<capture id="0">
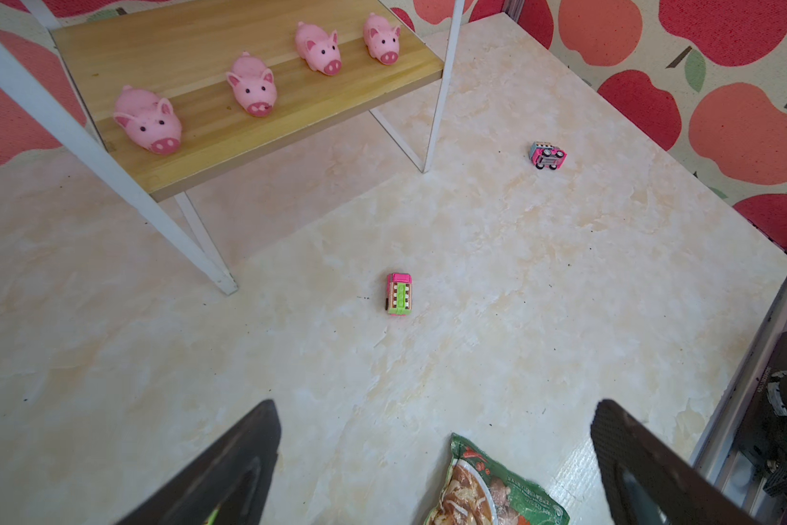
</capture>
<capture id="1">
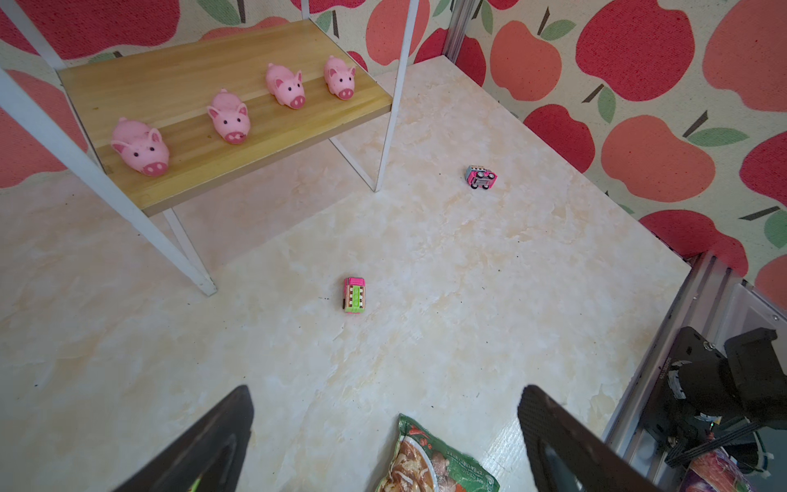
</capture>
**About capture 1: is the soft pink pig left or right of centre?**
left

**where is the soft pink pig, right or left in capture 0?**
left

